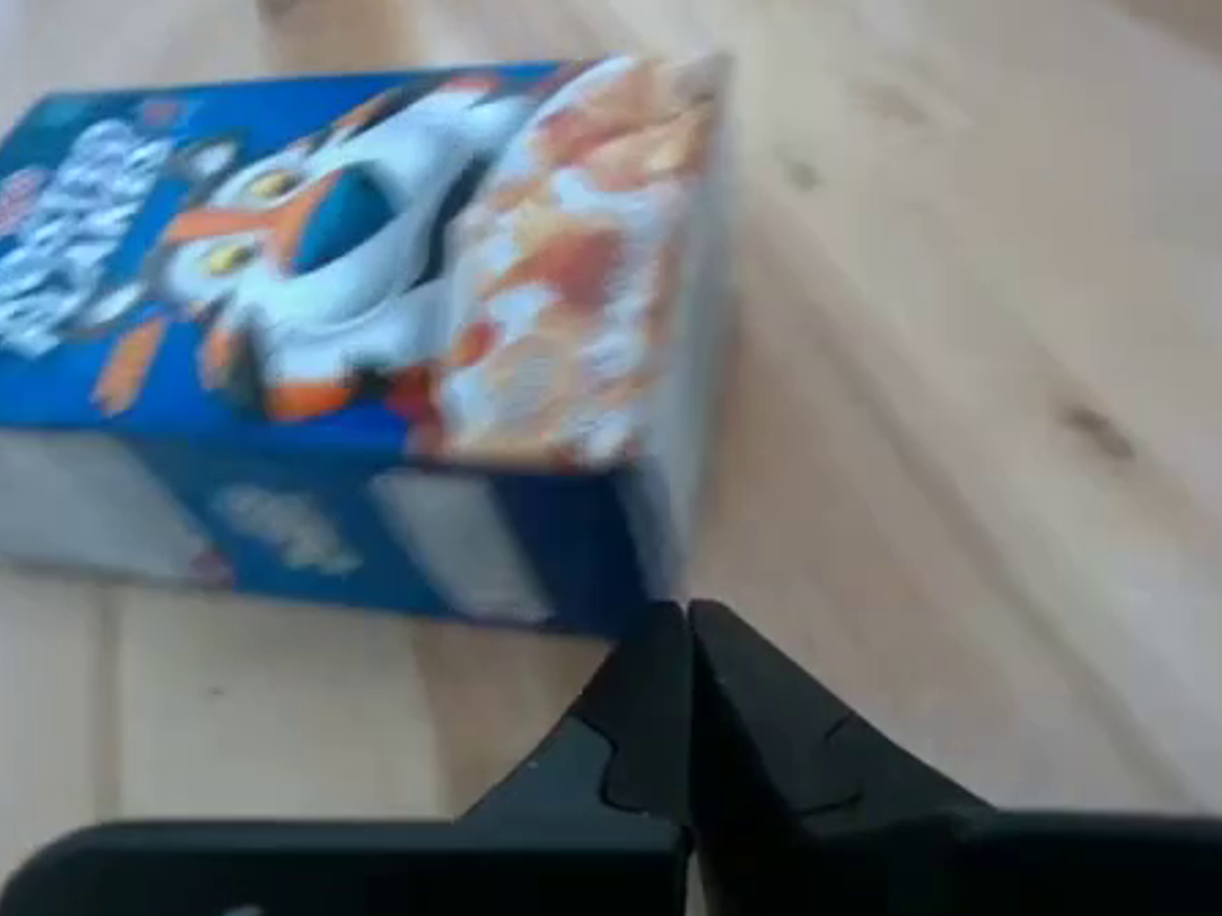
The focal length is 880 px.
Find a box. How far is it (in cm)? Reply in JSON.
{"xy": [282, 348], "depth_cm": 10.4}
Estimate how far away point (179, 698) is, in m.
0.131
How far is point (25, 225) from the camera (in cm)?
13.2
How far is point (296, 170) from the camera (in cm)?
12.4
